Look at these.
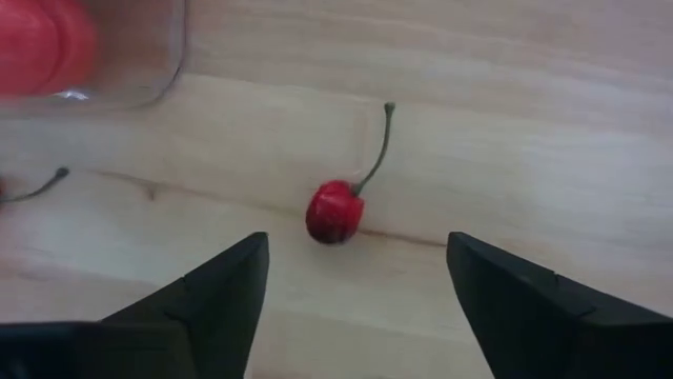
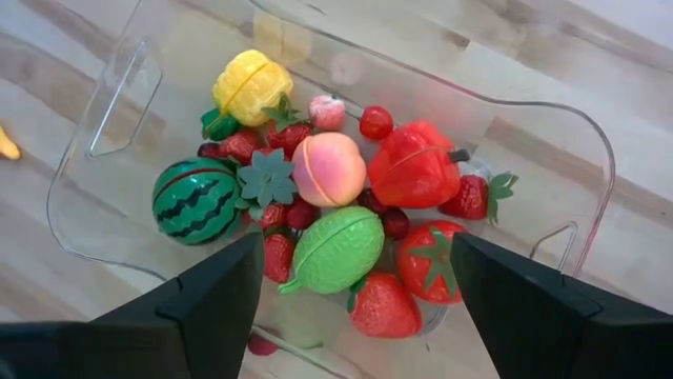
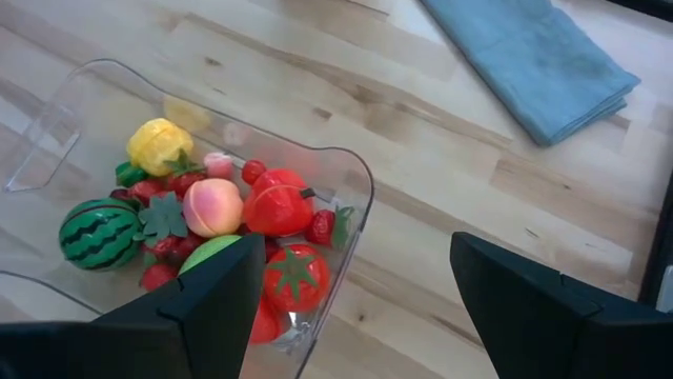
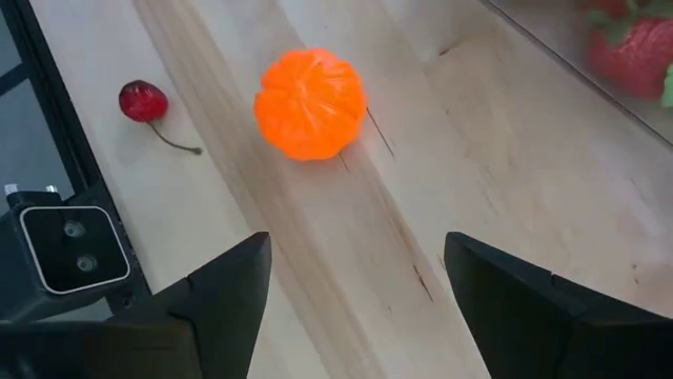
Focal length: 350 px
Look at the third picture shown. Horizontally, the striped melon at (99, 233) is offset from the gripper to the left.
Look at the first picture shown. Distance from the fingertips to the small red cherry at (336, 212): 1.7 cm.
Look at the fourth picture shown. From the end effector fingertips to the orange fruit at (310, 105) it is 6.8 cm.
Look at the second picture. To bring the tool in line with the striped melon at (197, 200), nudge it left.
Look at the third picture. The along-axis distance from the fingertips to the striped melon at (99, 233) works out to 14.6 cm.
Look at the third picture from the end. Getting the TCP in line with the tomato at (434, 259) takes 5.0 cm right and 5.9 cm down.
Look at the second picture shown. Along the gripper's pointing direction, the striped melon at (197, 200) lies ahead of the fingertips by 10.9 cm.
